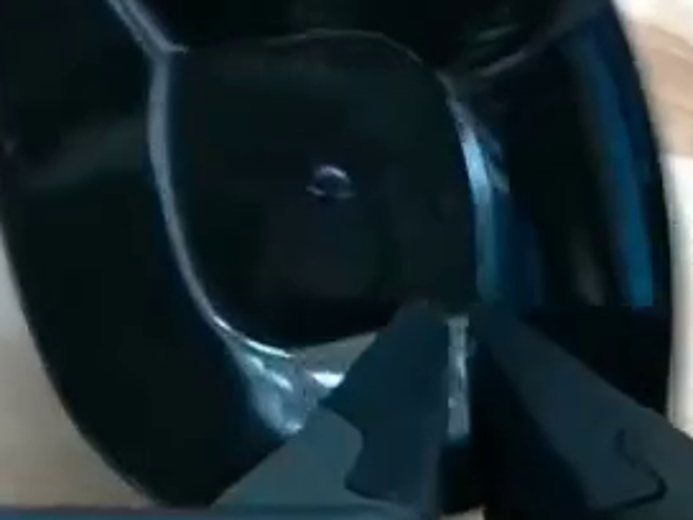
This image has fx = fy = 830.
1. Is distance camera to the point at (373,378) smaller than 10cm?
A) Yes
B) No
A)
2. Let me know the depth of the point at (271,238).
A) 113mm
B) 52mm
A)
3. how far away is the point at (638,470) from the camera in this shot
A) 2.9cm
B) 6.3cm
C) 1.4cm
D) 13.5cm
B)
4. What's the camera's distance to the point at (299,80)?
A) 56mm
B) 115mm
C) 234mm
B)
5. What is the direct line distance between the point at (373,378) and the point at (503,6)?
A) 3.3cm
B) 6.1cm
B)
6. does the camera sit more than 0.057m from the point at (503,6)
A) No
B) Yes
B)
